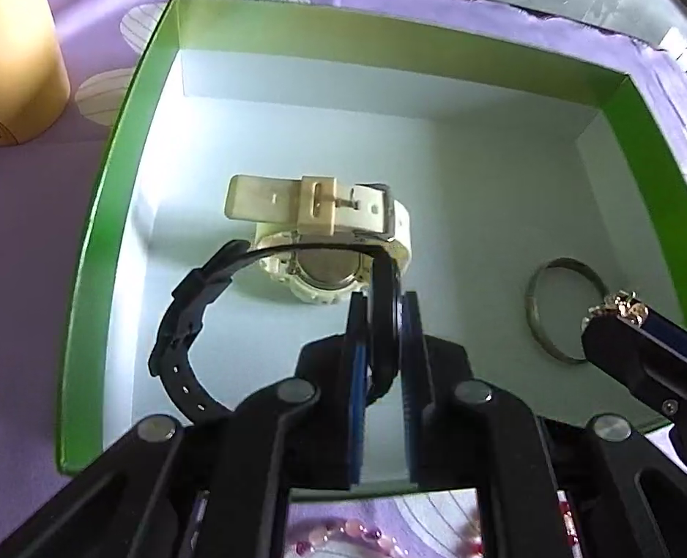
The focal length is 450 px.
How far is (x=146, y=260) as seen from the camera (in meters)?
0.199

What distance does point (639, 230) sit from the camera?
229mm

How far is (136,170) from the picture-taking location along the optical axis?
0.559ft

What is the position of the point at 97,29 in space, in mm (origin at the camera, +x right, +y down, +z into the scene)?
(-182, -166, 251)

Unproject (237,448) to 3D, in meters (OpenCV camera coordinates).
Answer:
(-0.018, 0.029, 0.071)

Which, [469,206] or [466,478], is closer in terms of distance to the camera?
[466,478]

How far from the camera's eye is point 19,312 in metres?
0.176

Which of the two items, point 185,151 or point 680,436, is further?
point 185,151

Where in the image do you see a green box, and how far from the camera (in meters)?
(110, 173), 0.140 meters

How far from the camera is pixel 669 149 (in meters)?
0.199

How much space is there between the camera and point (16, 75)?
172 millimetres

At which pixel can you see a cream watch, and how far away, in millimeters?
(321,231), 161 millimeters

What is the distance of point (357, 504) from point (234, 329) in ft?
0.305

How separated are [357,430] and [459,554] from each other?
14.6 centimetres

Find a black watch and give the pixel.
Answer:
[189,326]

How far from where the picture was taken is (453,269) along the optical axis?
0.750 feet

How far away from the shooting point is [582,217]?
260mm

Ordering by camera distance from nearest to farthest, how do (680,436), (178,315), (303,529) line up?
(680,436) < (178,315) < (303,529)

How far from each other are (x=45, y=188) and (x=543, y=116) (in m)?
0.306

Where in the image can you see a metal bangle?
[565, 312]

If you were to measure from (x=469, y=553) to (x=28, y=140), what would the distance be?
31.4 centimetres
